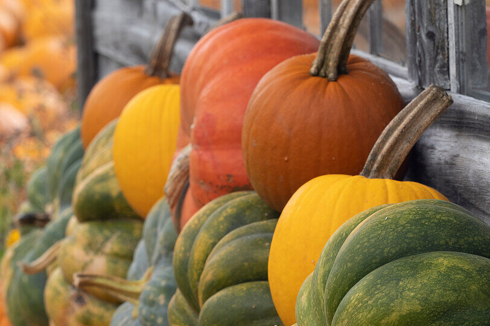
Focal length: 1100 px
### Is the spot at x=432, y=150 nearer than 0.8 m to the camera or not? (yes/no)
No.

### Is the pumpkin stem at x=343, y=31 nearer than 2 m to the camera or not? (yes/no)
Yes.

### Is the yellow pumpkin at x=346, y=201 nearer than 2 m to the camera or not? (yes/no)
Yes.

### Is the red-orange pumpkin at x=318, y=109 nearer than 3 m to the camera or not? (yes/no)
Yes.

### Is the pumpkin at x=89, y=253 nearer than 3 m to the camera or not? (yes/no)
Yes.

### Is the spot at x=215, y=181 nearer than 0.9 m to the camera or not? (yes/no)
No.

